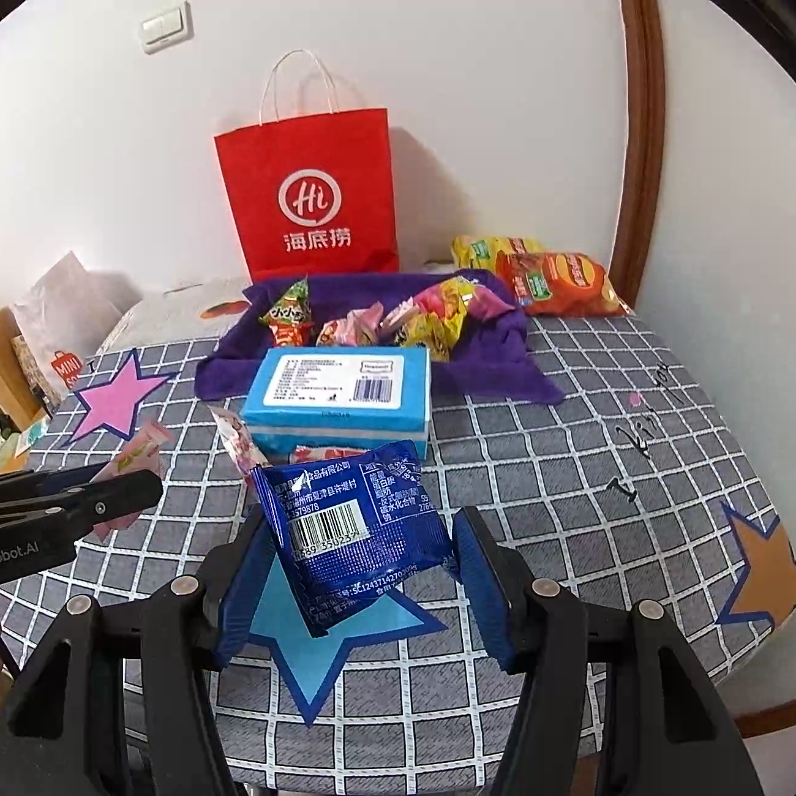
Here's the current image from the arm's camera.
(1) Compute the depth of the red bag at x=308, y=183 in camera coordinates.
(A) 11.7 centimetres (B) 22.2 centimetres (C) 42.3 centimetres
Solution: C
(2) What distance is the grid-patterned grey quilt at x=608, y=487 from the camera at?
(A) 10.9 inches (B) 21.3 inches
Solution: A
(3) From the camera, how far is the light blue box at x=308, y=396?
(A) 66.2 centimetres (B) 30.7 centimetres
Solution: B
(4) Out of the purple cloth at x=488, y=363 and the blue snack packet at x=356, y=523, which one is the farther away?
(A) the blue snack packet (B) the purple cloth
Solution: B
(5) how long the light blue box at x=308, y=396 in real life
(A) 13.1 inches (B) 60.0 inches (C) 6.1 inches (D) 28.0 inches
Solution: C
